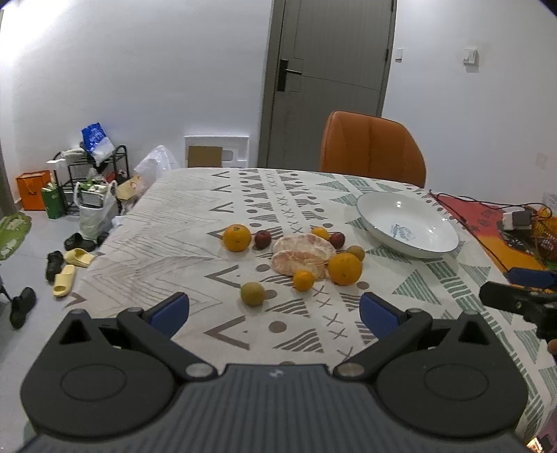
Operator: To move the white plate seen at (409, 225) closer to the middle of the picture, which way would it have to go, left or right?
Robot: left
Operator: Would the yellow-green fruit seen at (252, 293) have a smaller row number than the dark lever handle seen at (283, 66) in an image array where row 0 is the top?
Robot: no
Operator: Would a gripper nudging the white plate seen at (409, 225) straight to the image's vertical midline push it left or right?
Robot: left
